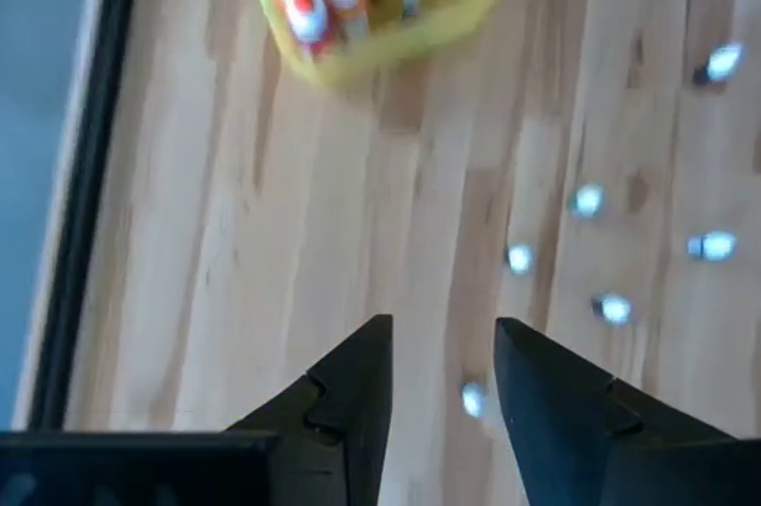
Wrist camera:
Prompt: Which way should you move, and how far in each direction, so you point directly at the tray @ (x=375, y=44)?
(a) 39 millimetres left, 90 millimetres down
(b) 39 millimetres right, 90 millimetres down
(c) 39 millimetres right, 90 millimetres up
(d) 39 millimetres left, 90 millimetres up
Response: d

